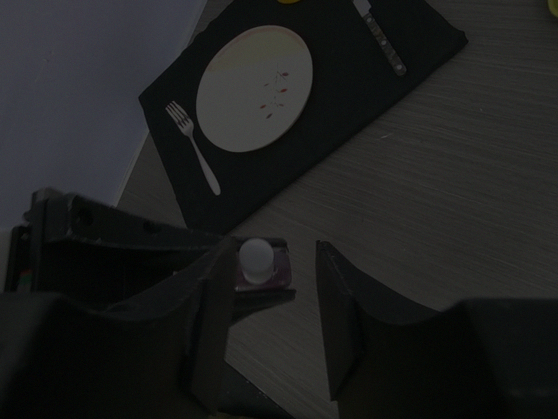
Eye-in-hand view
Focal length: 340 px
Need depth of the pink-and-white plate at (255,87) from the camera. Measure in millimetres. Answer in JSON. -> {"estimate_mm": 533}
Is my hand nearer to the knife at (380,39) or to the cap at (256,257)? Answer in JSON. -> {"estimate": "cap"}
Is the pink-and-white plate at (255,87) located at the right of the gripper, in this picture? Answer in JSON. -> {"estimate": false}
